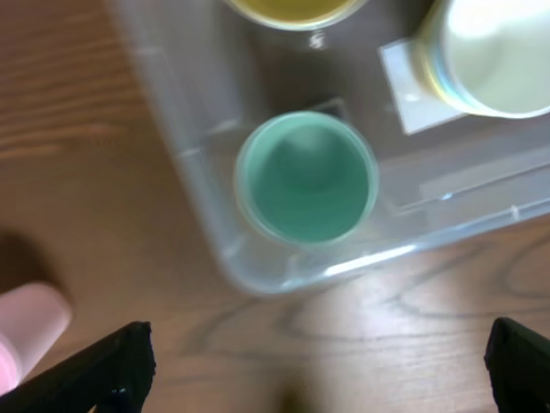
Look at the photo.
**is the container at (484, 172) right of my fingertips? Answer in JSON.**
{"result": true}

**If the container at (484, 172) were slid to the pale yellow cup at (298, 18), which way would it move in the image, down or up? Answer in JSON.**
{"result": "up"}

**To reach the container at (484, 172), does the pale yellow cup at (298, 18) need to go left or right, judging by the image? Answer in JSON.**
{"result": "right"}

